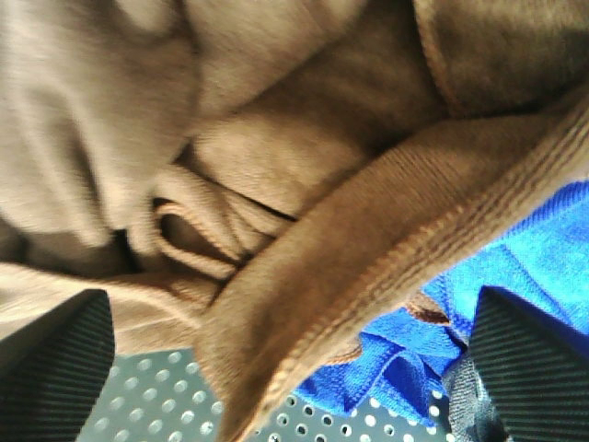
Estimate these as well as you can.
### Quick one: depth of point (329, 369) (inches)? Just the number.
9.1

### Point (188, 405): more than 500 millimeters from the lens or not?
no

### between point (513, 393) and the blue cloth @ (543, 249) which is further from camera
blue cloth @ (543, 249)

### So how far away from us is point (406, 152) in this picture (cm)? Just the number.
11.9

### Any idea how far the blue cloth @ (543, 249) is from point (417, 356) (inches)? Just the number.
4.0

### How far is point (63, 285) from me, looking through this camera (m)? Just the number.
0.159

